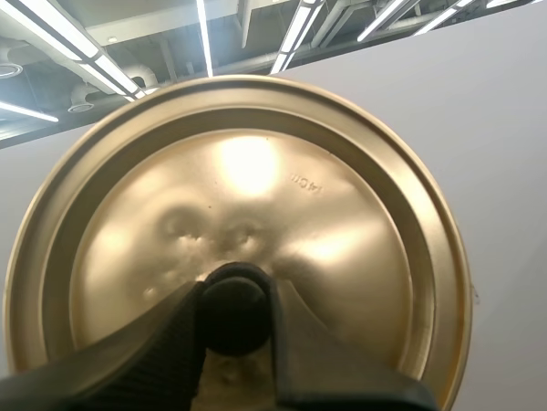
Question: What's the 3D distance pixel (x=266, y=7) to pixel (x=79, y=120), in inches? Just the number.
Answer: 85.5

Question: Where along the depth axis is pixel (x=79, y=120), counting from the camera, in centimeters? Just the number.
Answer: 343.8

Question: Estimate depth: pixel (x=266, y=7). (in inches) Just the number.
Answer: 141.9

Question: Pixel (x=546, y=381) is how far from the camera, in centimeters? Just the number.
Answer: 55.7

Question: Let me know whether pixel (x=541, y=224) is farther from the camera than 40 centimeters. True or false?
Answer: True

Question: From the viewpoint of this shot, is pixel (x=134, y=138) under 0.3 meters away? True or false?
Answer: True

